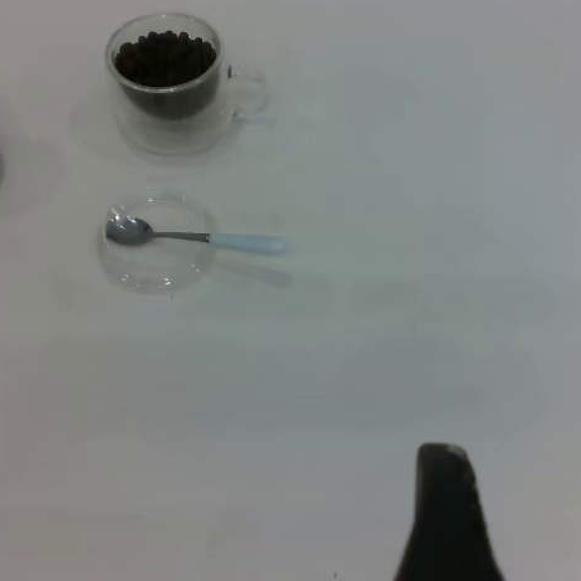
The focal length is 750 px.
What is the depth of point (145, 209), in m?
0.582
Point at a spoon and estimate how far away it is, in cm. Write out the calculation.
Pixel: (128, 230)
Edges: (105, 227), (281, 252)
Size in the image = √((281 - 105)² + (252 - 227)²) = 178 px
Actual size ≈ 13.2 cm
Depth = focal length × actual size / size in the image = 750 × 13.2 / 178 = 55.6 cm
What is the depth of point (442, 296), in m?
0.547
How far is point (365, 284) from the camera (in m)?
0.551
